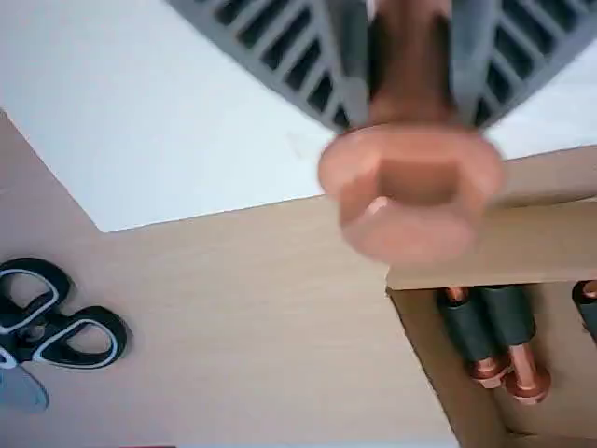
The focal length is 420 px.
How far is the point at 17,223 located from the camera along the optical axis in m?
0.345

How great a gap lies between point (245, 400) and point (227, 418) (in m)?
0.038

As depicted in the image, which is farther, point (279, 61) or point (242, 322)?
point (242, 322)

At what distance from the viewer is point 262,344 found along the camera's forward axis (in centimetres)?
34.4

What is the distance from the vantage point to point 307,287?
305 millimetres

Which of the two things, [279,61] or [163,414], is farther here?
[163,414]

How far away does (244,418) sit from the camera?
399mm

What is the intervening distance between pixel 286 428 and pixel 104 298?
20.2cm

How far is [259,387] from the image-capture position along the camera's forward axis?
37.1cm

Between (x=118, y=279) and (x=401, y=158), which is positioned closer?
(x=401, y=158)

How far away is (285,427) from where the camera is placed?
15.34 inches

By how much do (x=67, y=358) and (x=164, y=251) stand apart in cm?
14.0

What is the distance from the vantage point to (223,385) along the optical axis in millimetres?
382

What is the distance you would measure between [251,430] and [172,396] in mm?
83

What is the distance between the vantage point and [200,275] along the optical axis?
0.326m

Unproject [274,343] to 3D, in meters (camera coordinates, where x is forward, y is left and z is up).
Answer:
(0.340, 0.011, -0.100)

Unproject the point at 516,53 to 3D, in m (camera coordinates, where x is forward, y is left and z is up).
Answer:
(0.067, -0.036, 0.026)
